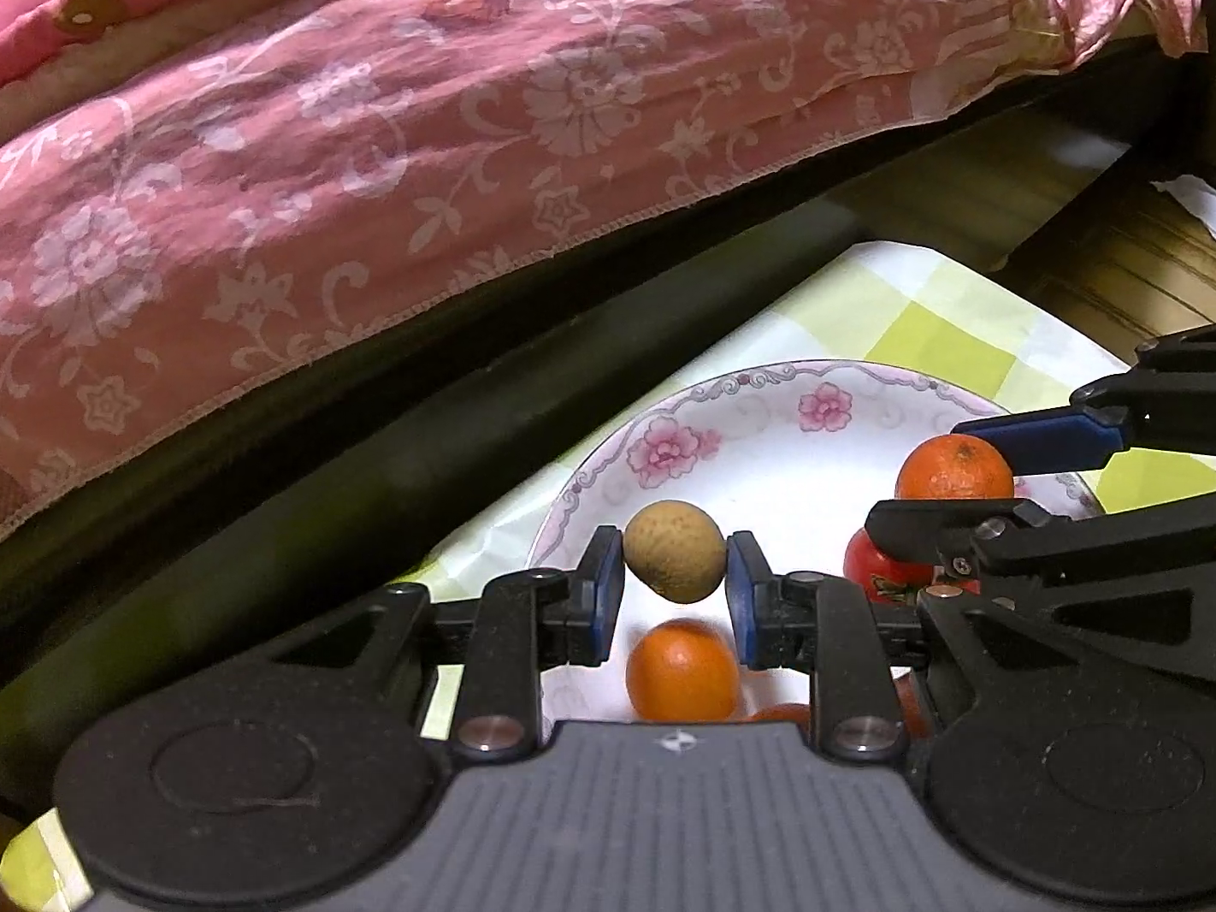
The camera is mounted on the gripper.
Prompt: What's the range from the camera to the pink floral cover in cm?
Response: 16.1 cm

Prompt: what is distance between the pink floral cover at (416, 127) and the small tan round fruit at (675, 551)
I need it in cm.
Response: 13.6 cm

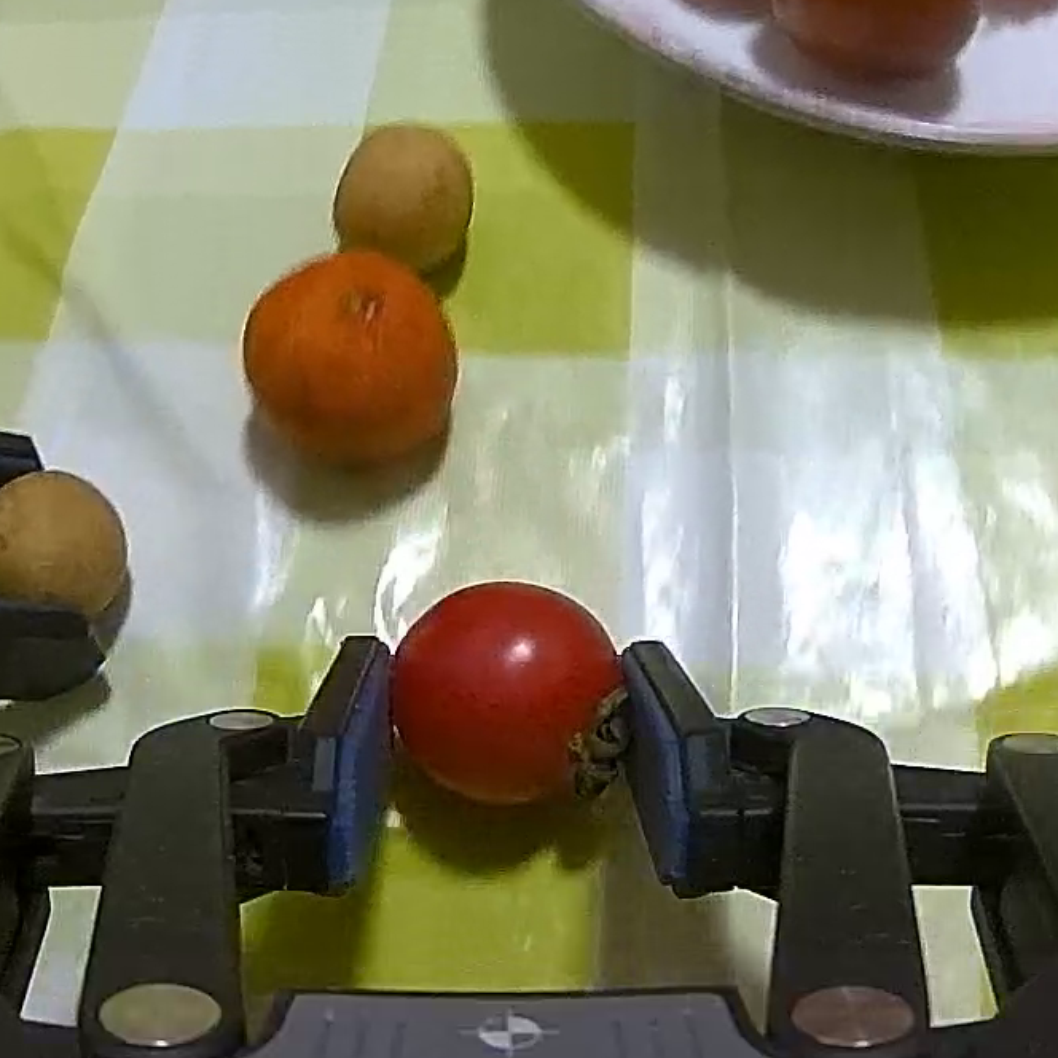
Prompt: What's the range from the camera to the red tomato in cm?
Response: 13.4 cm

